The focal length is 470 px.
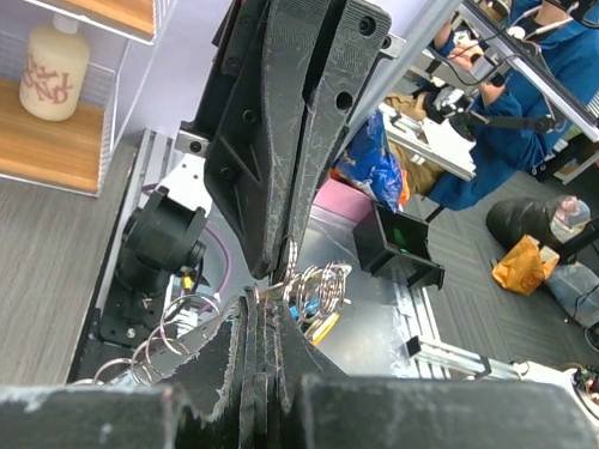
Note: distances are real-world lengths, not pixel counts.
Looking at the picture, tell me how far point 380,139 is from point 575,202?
9.181ft

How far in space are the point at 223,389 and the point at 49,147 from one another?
671mm

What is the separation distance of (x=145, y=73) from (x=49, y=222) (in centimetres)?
27.4

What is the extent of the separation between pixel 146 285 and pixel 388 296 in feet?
1.524

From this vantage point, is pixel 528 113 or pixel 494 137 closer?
pixel 528 113

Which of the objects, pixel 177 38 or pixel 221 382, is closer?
pixel 221 382

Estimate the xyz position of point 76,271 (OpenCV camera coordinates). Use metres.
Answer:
(-0.273, 0.057, 0.553)

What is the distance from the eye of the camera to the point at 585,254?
3.660 m

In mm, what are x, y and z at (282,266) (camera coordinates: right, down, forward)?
(-7, 15, 172)

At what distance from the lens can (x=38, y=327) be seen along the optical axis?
0.486 meters

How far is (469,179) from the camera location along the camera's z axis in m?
1.436

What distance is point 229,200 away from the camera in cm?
21.5

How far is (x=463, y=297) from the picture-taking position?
8.809ft

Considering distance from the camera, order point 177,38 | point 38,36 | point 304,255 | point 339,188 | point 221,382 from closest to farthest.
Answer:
1. point 221,382
2. point 38,36
3. point 177,38
4. point 304,255
5. point 339,188

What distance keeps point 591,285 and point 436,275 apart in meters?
3.001

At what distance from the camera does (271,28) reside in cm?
18.8

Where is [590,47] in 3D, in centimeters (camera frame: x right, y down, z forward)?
(68.6, -41.8, 117.7)

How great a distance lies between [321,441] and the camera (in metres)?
0.034

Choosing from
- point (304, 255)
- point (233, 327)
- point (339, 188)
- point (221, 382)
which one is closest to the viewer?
point (221, 382)

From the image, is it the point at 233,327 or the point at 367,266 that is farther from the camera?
the point at 367,266

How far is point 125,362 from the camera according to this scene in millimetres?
501

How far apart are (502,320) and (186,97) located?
8.330 feet

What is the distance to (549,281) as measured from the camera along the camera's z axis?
3.321 m
